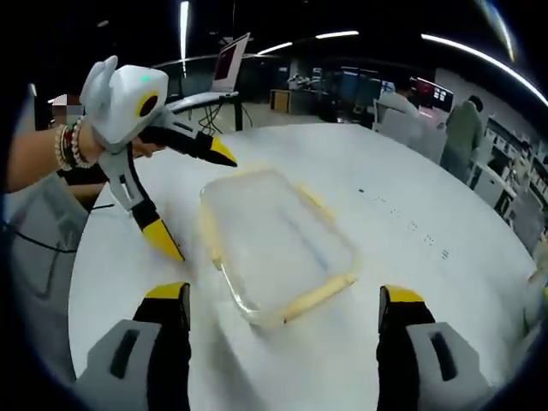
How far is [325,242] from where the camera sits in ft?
0.770

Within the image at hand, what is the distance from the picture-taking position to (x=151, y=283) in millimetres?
167

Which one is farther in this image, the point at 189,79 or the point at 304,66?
the point at 304,66

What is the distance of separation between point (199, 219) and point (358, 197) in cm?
28.2

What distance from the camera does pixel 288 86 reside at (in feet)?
15.024

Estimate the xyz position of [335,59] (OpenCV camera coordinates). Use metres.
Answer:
(1.561, -4.231, 3.674)

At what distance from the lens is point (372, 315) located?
153 mm

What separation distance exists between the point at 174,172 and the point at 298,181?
29.4cm

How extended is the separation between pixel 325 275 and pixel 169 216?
253 millimetres

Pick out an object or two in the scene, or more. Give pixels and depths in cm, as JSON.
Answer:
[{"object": "table", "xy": [428, 196], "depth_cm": 35.0}, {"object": "container", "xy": [279, 248], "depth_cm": 22.3}, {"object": "laptop", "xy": [230, 61], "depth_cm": 51.6}]

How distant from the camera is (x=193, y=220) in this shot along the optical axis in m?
0.256

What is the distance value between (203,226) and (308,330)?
0.642 feet

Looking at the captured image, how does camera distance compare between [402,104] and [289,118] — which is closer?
[402,104]

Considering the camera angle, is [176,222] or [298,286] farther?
[176,222]

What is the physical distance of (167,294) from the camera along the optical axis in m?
0.082

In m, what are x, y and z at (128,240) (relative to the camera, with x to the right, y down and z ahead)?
(-0.243, 0.051, 0.211)

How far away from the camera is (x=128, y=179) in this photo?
126 millimetres

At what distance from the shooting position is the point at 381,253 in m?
0.219
